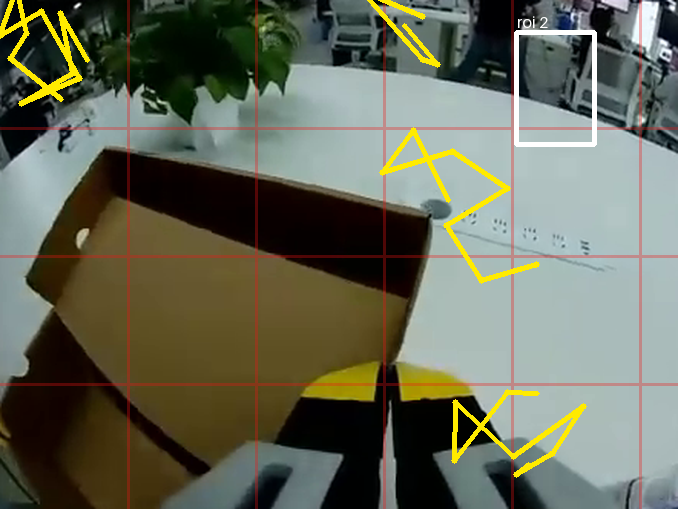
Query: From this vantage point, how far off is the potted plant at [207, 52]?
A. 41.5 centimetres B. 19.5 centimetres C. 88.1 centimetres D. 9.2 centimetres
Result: A. 41.5 centimetres
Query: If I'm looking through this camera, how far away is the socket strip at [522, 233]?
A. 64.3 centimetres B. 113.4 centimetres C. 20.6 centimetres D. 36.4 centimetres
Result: D. 36.4 centimetres
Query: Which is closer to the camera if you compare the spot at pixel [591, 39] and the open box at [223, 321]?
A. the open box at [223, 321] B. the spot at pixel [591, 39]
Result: A. the open box at [223, 321]
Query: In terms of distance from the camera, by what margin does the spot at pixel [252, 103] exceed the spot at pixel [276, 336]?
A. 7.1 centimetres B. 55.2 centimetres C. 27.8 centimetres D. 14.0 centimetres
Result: B. 55.2 centimetres
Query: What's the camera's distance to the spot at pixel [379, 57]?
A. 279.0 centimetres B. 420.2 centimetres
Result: A. 279.0 centimetres
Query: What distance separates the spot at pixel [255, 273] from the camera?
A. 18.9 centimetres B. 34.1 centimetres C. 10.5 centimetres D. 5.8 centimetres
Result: A. 18.9 centimetres
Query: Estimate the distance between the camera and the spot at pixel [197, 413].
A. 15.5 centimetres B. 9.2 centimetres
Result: A. 15.5 centimetres
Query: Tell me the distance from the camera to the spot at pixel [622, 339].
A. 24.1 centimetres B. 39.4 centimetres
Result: A. 24.1 centimetres
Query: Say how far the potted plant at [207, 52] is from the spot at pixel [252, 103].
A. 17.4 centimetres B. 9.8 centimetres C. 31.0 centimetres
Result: C. 31.0 centimetres
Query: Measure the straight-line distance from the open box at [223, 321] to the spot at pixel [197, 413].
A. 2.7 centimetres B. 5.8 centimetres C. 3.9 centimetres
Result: B. 5.8 centimetres
